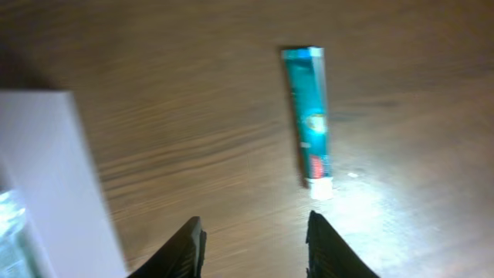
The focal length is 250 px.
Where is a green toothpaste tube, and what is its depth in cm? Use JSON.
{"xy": [304, 59], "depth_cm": 23.1}
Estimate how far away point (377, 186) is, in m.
0.276
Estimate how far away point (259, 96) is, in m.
0.243
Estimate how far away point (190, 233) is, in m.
0.078
